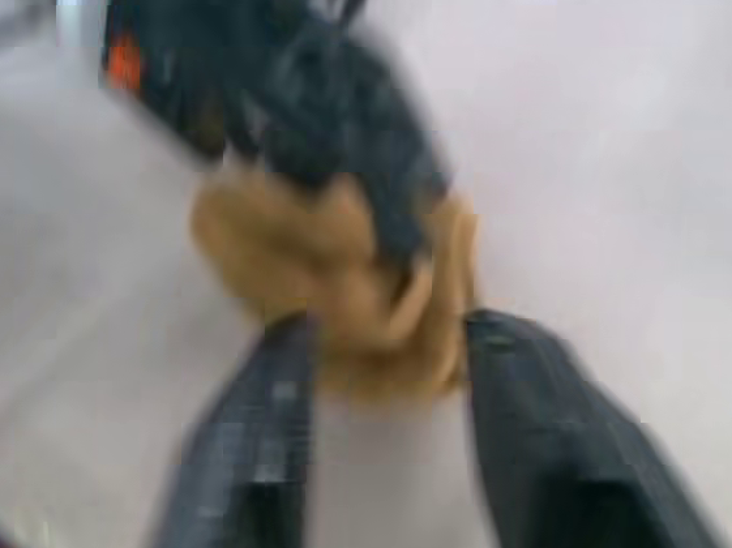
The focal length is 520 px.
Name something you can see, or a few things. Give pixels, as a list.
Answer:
- sock (322, 277)

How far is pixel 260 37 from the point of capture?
0.11 metres

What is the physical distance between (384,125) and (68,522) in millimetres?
137

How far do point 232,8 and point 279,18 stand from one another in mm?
11

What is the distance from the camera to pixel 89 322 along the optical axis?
0.17 metres

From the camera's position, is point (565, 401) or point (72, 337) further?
point (72, 337)

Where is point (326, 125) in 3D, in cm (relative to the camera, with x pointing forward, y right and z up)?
(11.1, -0.9, 3.2)

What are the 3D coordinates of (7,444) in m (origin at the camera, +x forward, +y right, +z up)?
(0.145, -0.106, -0.050)

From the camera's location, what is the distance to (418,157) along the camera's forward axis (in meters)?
0.12

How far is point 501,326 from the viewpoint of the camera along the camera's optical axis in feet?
0.28

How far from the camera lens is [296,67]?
0.360 feet

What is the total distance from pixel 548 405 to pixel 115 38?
13.6 cm

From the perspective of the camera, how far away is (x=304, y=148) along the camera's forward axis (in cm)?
11.3

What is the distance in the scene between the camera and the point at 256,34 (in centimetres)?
11.0

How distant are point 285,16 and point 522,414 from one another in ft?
0.30

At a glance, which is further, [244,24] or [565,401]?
[244,24]

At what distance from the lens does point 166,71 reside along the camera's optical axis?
0.421 ft
